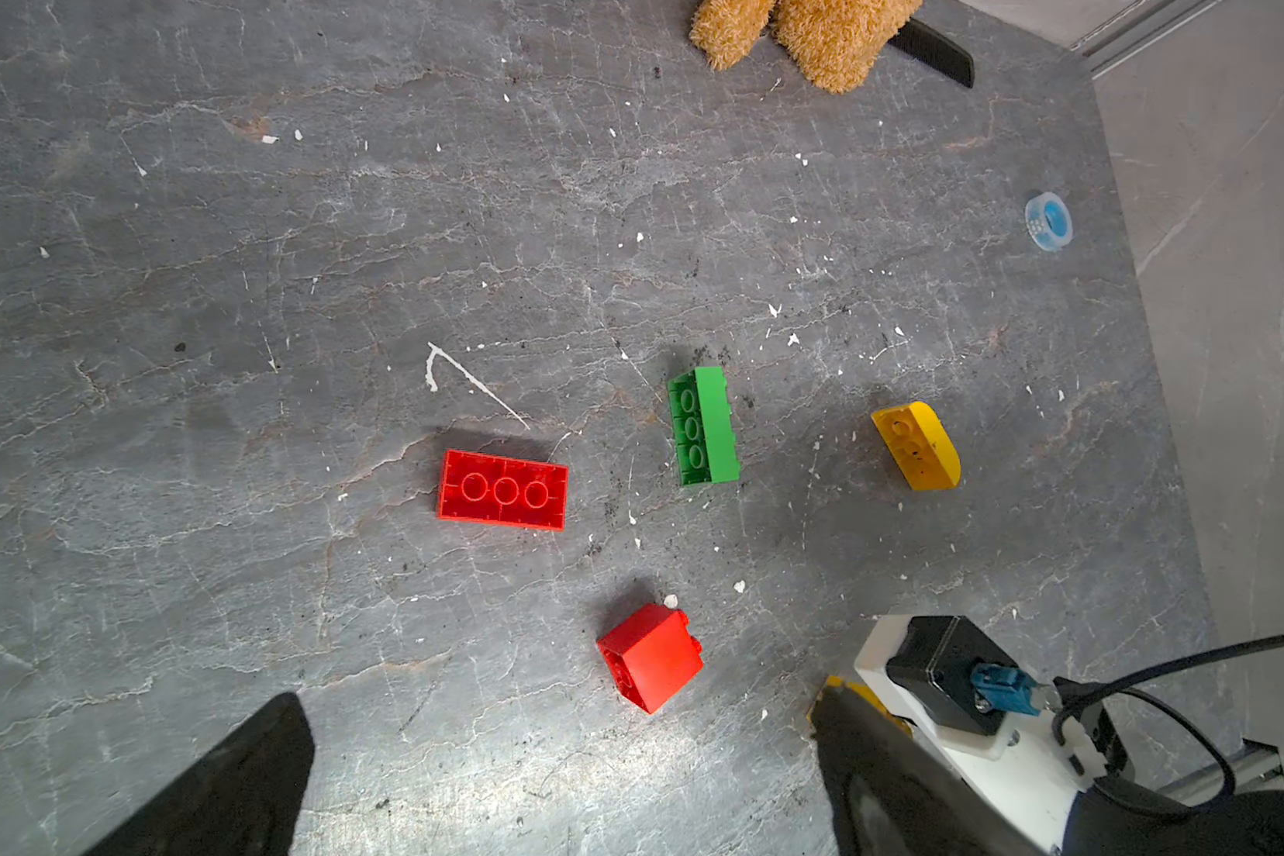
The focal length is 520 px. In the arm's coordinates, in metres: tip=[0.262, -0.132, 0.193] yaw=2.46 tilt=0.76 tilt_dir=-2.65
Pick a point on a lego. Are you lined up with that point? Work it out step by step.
Lego: pixel (502, 489)
Going straight down, the gripper lands at: (437, 620)
Offset right in the picture ≈ 0.027 m
Offset up in the picture ≈ 0.060 m
Picture right, in the arm's axes = (cos(yaw), sin(yaw)) = (cos(2.46), sin(2.46)) = (-0.777, 0.630)
Picture up, in the arm's axes = (-sin(yaw), cos(yaw)) = (-0.630, -0.777)
Move = offset right × picture right + offset up × picture up = 0.027 × (-0.777, 0.630) + 0.060 × (-0.630, -0.777) = (-0.059, -0.030) m
Goal = tip + move = (0.262, -0.132) + (-0.059, -0.030) = (0.203, -0.162) m
Distance to move = √((-0.059)² + (-0.030)²) = 0.066 m
Lined up (within 0.02 m)? 0.066 ≥ 0.02, so no
